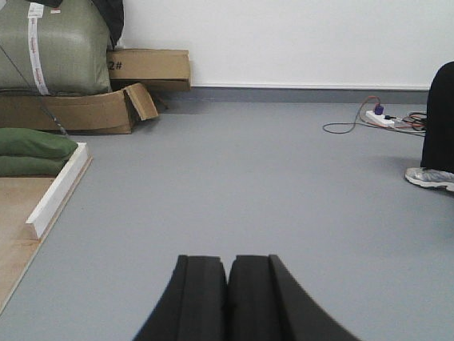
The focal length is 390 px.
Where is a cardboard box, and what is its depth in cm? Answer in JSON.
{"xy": [162, 70], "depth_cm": 241.5}
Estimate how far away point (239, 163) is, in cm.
206.1
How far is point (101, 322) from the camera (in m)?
1.199
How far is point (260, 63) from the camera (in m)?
2.687
